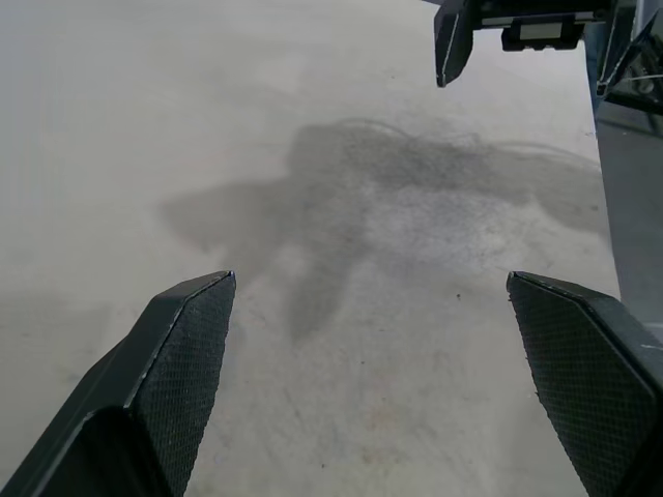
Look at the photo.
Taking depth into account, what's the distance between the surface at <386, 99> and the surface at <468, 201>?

14.1cm

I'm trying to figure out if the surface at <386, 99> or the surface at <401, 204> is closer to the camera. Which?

The surface at <401, 204>

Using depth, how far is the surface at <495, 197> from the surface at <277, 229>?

17.6cm

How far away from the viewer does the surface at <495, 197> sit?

32.3cm

